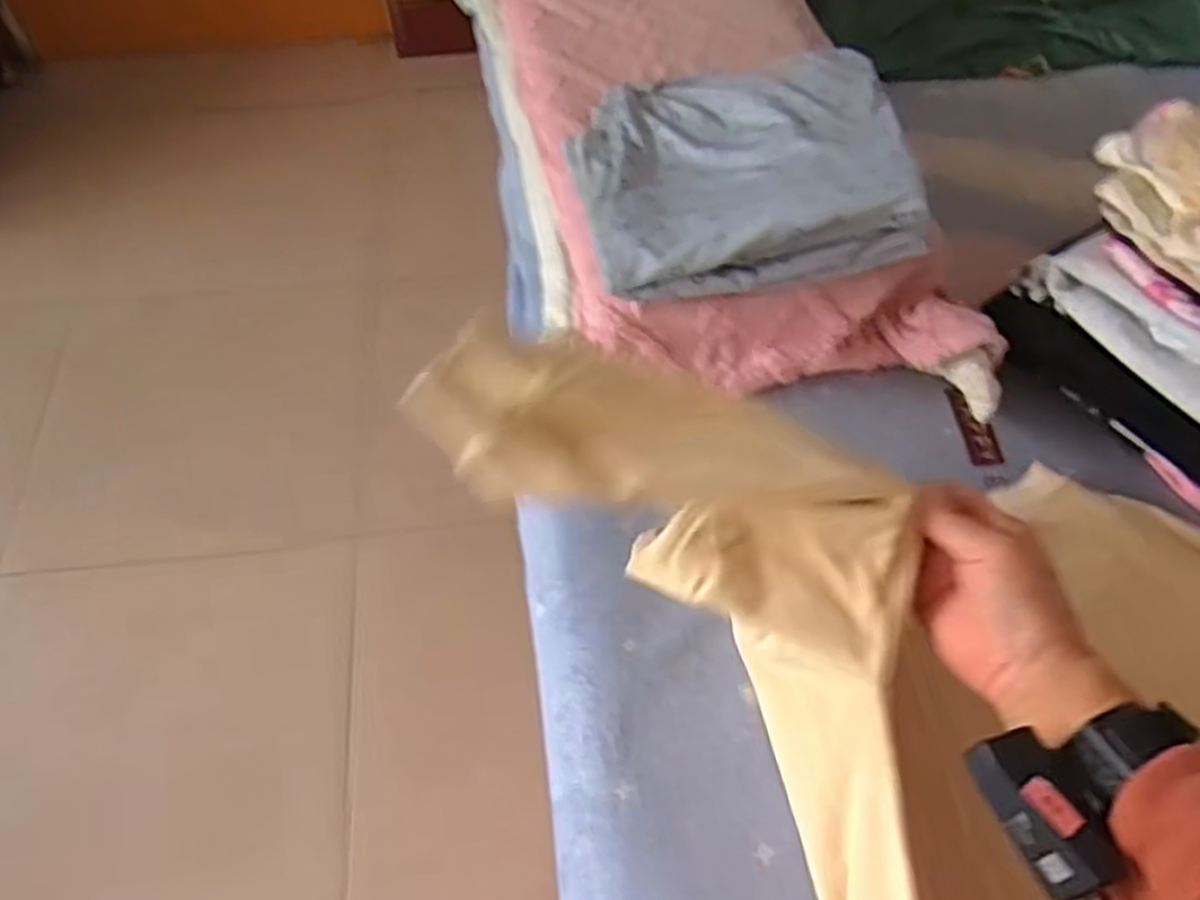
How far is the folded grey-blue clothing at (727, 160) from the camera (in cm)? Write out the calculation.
Endpoints: (584, 211), (911, 153)
Real span ≈ 27.2 cm
Span in the image = √((911 − 584)² + (211 − 153)²) = 332 px
Focal length ≈ 860 px
Distance = focal length × real span / span in the image = 860 × 27.2 / 332 = 70.5 cm
